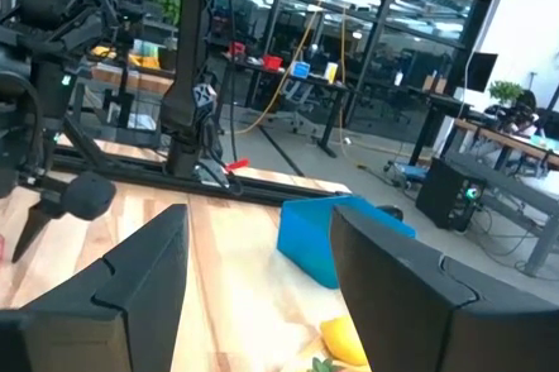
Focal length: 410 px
(1) What lateral and vertical jog brings the TCP onto the line toward the lemon, in metres? Answer in a sentence.
Solution: Shift it 0.097 m to the right and 0.253 m down.
(2) Forward gap along the approach axis between gripper tips and the lemon, in metres? Tell me briefly.
Solution: Approximately 0.223 m.
